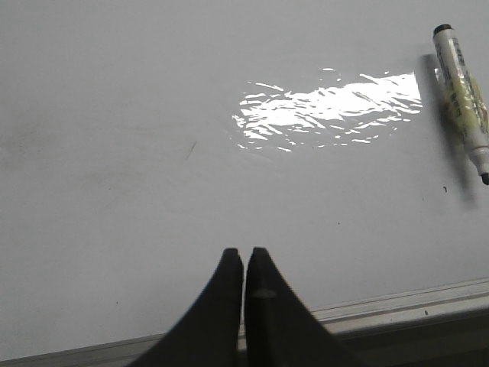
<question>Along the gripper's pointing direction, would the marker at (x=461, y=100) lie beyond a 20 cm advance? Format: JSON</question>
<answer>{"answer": false}</answer>
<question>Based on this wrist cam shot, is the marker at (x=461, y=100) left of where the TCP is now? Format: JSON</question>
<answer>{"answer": false}</answer>
